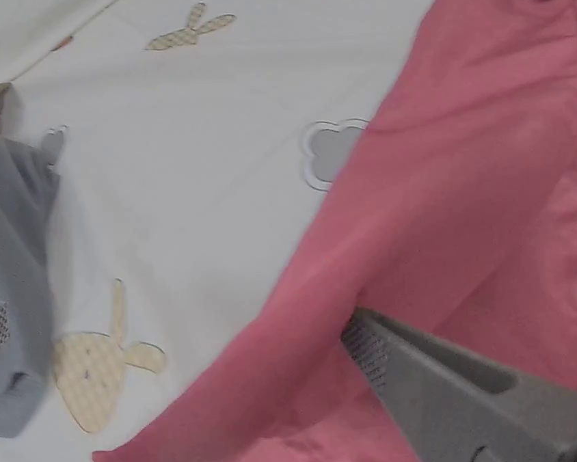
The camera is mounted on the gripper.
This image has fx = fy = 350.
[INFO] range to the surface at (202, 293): 0.181m
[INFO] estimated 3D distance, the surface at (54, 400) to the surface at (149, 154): 0.166m
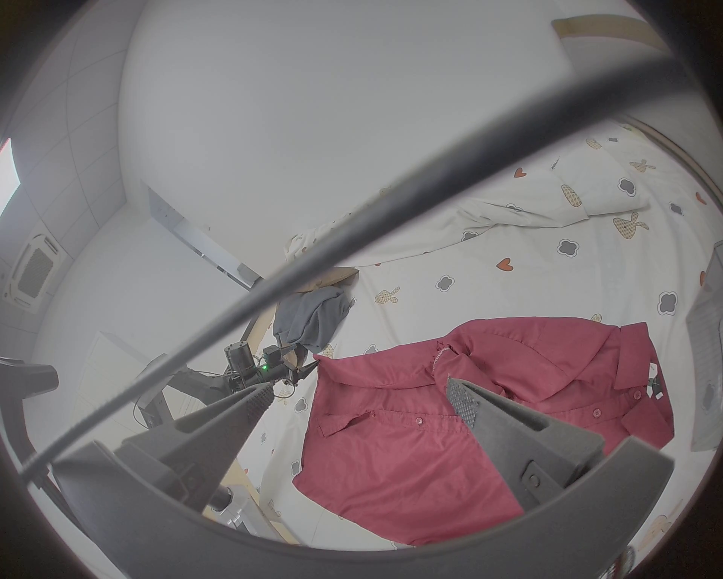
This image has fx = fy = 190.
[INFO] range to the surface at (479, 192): 0.422m
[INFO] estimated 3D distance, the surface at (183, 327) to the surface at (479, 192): 3.868m
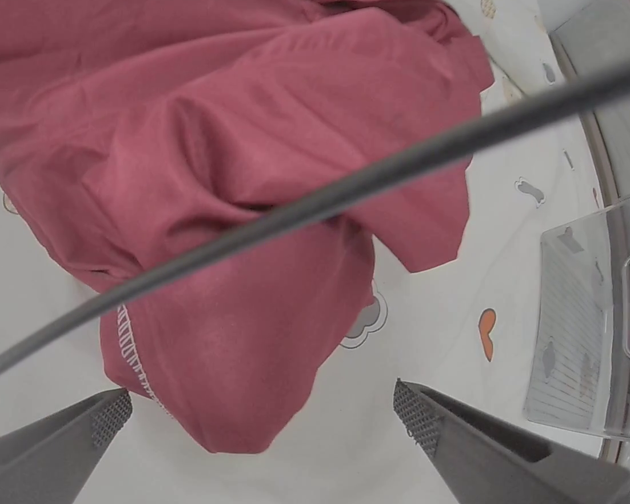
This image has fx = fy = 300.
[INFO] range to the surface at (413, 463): 0.171m
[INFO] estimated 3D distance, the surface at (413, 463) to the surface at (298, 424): 0.101m
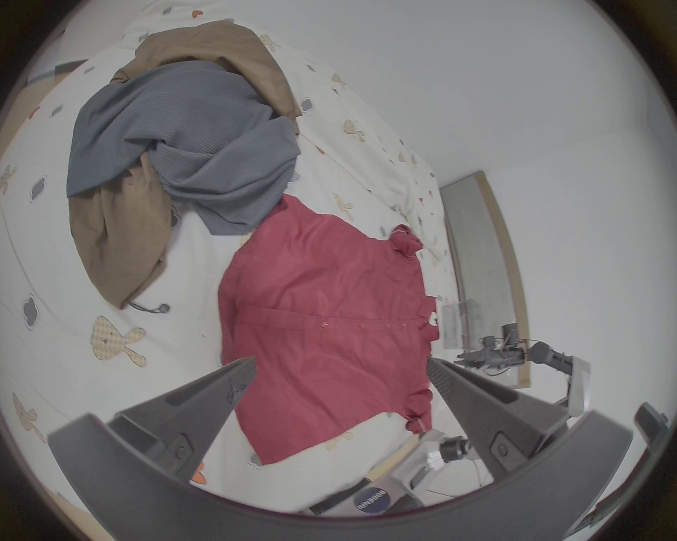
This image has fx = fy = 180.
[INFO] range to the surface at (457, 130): 0.784m
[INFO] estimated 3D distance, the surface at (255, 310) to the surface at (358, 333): 0.228m
